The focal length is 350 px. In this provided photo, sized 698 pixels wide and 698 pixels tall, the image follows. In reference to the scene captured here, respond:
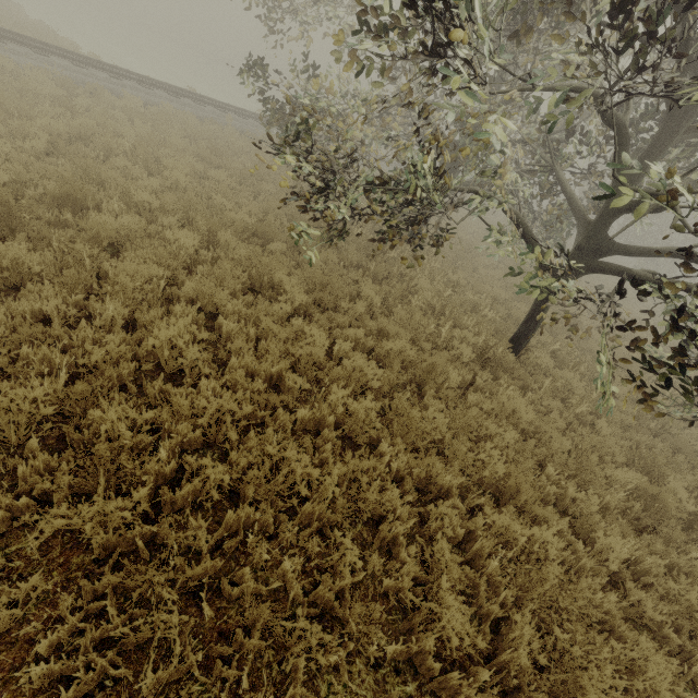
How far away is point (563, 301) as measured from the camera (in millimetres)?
4836

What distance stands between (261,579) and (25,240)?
5808mm

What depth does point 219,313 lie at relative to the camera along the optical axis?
237 inches

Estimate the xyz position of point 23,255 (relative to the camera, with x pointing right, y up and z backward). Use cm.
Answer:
(-433, 124, -464)

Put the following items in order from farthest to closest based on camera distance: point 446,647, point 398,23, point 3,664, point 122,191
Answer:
1. point 122,191
2. point 398,23
3. point 446,647
4. point 3,664

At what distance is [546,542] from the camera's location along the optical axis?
4453mm

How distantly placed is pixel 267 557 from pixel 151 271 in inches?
181

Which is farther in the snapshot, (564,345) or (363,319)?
(564,345)

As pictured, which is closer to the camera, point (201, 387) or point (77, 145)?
point (201, 387)

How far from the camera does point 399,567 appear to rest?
3.72m

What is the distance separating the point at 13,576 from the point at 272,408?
264 centimetres

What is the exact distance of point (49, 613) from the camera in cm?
253

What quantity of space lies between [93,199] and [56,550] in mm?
6119

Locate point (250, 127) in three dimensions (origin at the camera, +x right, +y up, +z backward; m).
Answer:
(-5.34, 12.01, -18.89)

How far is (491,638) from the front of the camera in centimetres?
350

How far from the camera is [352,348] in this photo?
6609mm

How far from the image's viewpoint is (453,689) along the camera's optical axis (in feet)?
9.47

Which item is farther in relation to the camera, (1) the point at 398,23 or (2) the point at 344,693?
(1) the point at 398,23

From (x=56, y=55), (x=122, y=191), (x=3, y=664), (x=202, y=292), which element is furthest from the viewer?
(x=56, y=55)

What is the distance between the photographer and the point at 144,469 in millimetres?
3209
